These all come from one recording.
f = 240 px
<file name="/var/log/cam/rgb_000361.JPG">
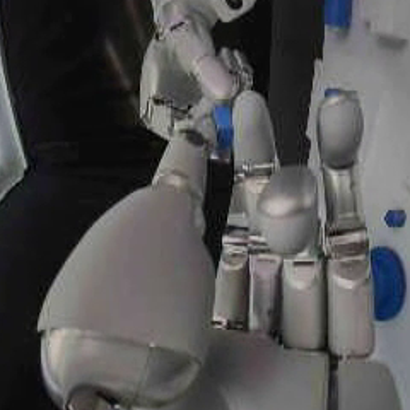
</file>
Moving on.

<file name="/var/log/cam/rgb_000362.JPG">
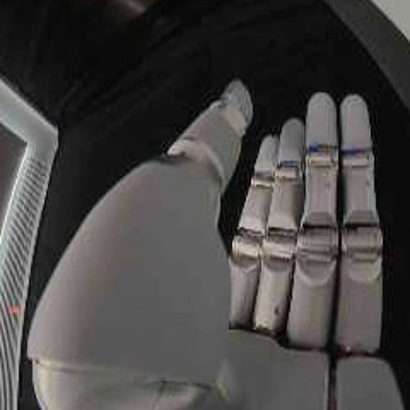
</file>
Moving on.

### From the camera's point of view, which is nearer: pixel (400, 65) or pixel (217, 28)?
pixel (400, 65)

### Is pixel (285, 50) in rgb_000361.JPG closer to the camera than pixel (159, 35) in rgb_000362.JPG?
yes

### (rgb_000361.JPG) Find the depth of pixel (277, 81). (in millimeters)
547

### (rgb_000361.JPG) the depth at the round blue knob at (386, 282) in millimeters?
171

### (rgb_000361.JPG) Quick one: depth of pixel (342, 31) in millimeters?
239

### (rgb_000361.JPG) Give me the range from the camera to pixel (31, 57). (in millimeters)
1046

